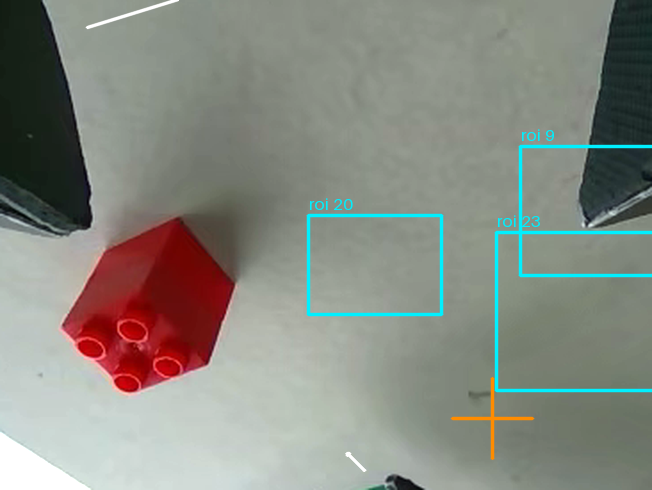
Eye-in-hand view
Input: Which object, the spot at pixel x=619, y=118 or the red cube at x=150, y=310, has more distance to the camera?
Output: The red cube at x=150, y=310
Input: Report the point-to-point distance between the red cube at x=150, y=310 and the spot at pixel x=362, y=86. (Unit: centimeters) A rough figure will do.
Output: 8 cm
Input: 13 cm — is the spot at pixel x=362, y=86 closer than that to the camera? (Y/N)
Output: N
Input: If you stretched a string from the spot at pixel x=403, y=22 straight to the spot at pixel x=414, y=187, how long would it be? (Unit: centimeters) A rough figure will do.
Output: 5 cm
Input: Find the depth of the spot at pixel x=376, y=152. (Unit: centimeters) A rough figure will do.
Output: 20 cm
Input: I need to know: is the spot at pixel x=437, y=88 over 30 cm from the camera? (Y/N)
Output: N
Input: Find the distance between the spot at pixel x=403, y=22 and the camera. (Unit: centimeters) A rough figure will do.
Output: 18 cm
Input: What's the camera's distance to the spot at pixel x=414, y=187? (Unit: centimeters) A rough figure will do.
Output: 20 cm
